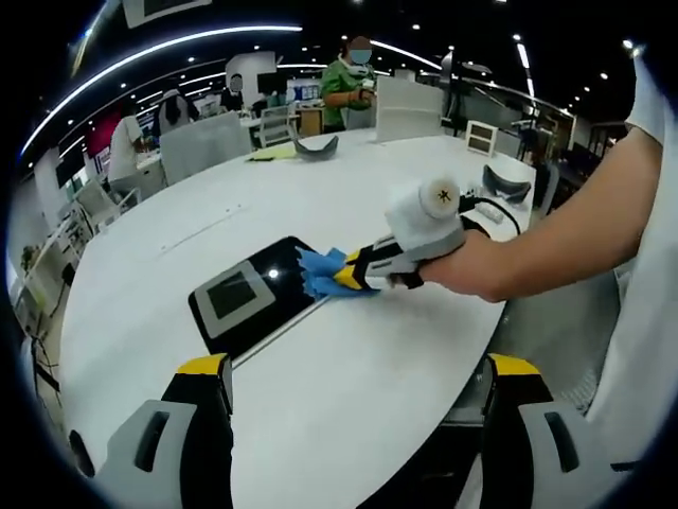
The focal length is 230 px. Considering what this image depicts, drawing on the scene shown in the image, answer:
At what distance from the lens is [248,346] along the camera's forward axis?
24.7 cm

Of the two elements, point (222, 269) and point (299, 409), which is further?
point (222, 269)

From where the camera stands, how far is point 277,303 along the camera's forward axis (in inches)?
11.76

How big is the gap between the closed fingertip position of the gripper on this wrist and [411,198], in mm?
133

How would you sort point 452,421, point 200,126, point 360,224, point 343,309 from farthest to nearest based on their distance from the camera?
point 200,126, point 360,224, point 343,309, point 452,421

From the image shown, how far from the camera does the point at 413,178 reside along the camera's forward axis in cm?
65.7

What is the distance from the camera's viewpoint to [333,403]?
0.206 meters

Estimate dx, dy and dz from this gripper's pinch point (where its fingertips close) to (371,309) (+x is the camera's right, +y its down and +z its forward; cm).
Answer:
(2.9, 1.5, 17.7)

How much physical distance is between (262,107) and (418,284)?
4113 millimetres

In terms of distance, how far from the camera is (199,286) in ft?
1.054

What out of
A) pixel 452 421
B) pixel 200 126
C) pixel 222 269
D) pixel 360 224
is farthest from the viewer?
pixel 200 126

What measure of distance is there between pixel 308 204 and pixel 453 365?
0.452 meters

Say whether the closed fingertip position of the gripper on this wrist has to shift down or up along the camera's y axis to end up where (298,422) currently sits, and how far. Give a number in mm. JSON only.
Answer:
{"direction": "down", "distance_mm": 120}

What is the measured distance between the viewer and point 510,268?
0.166 m

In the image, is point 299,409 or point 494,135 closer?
point 299,409

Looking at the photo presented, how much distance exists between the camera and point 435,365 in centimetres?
23.6

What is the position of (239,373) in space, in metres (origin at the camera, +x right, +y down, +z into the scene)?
(-0.135, 0.136, 0.222)

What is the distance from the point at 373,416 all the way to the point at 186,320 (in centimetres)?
29.5

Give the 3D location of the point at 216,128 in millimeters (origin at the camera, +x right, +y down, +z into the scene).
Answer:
(-685, -669, 843)

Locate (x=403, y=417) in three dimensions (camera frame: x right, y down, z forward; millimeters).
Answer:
(55, 166, 192)

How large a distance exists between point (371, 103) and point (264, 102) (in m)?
2.797

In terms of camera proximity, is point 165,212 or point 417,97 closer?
point 165,212

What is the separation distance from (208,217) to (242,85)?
12.882ft

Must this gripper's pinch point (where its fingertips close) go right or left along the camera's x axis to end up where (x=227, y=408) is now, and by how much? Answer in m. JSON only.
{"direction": "left", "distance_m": 0.053}

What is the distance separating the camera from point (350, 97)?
46.49 inches

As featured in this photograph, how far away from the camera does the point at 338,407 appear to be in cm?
20.2

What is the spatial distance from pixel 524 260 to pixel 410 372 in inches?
6.82
